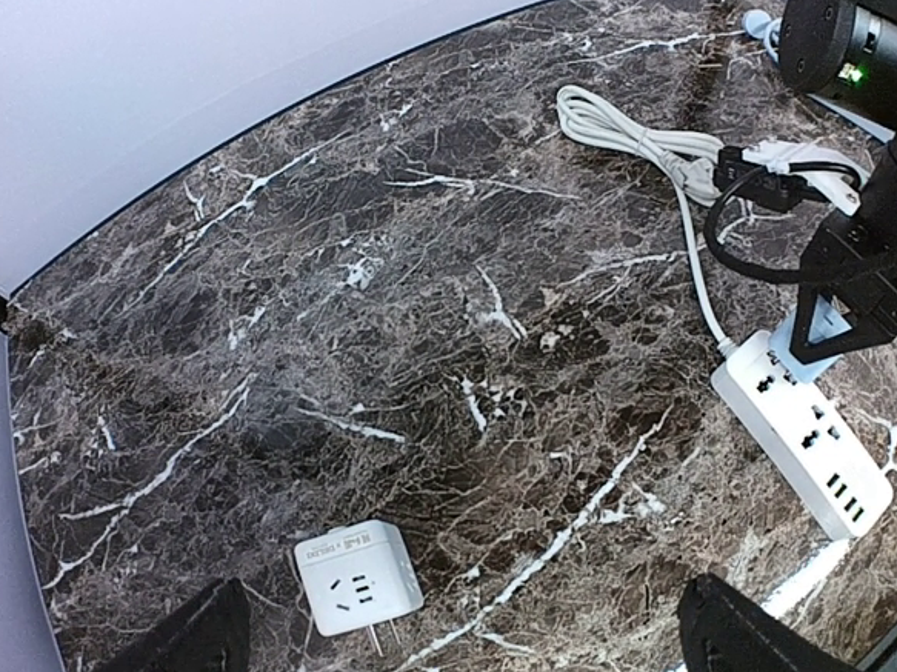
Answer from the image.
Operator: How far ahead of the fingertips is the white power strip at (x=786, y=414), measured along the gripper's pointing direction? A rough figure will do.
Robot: 19 centimetres forward.
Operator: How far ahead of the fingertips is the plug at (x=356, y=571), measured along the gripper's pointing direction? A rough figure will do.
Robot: 13 centimetres forward.
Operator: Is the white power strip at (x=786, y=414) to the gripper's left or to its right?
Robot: I'm going with right.
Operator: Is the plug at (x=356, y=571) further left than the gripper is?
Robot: yes
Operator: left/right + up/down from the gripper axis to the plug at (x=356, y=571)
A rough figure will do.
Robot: Aligning the claw with the plug at (x=356, y=571) in the end effector's frame takes 6 centimetres left and 14 centimetres down.
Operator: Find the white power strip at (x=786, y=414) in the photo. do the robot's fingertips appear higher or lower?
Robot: In the photo, the robot's fingertips appear lower than the white power strip at (x=786, y=414).
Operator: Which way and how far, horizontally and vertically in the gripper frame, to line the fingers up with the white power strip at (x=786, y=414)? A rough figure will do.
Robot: It's 21 centimetres right and 8 centimetres down in the gripper's frame.
